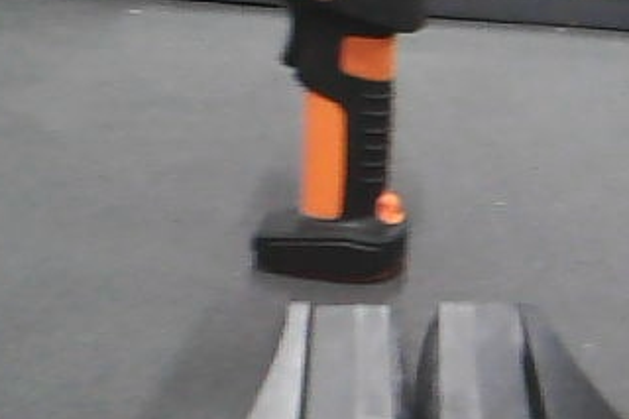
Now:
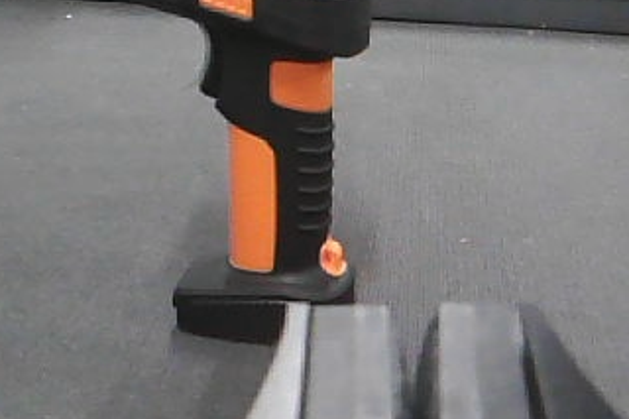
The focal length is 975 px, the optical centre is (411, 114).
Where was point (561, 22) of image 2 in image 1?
[589, 20]
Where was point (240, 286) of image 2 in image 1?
[311, 230]
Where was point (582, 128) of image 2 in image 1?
[608, 113]
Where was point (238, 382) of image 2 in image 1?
hidden
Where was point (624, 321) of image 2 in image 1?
out of view
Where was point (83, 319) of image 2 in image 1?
[174, 258]
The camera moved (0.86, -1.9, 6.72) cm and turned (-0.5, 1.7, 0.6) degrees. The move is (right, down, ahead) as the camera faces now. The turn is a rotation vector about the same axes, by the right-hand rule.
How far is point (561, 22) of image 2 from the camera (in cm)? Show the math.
Same point in image 1: (589, 20)
Lens distortion: small
With the camera's turn undone = (589, 20) rotated by (0.5, -1.7, -0.6) degrees = (558, 10)
Disparity in y = 10 - 22 = -12 px
Pixels from centre = 10 - 114 = -104 px
Depth = (focal length * move down - pixels from centre * move ahead) / disparity = (975 * (-1.9) - (-104) * 6.72) / (-12) = (-1852.5 - (-698.88)) / (-12) = -1153.62 / (-12) = 96.1 cm
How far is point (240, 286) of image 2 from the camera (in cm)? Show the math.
Same point in image 1: (311, 230)
Lens distortion: small
With the camera's turn undone = (311, 230) rotated by (0.5, -1.7, -0.6) degrees = (283, 223)
Disparity in y = 223 - 286 = -63 px
Pixels from centre = 223 - 114 = 109 px
Depth = (focal length * move down - pixels from centre * move ahead) / disparity = (975 * (-1.9) - 109 * 6.72) / (-63) = (-1852.5 - 732.48) / (-63) = -2584.98 / (-63) = 41.0 cm
